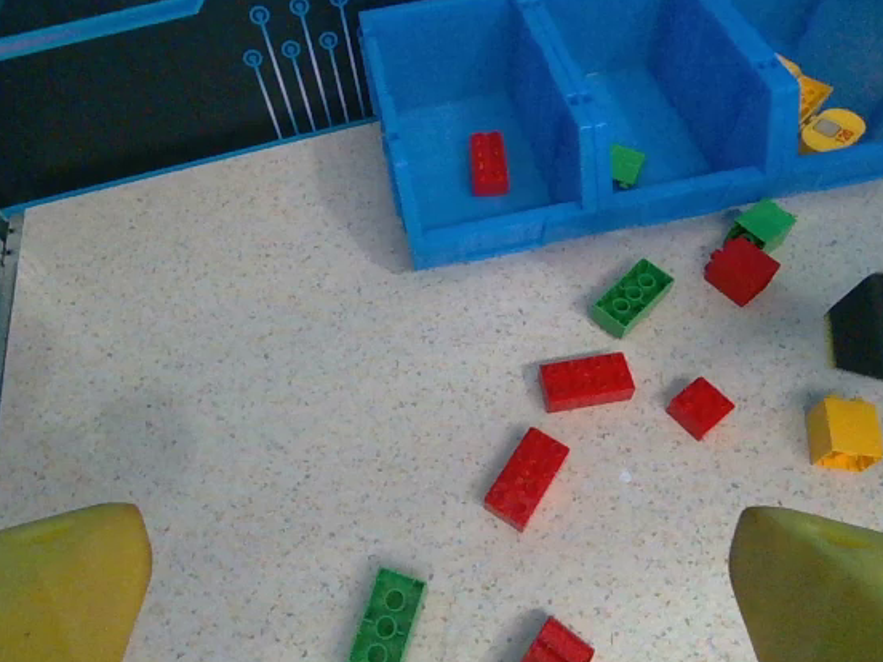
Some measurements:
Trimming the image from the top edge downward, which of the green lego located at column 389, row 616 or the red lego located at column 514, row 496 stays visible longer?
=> the green lego
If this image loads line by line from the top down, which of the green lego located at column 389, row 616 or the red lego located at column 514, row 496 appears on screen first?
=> the red lego
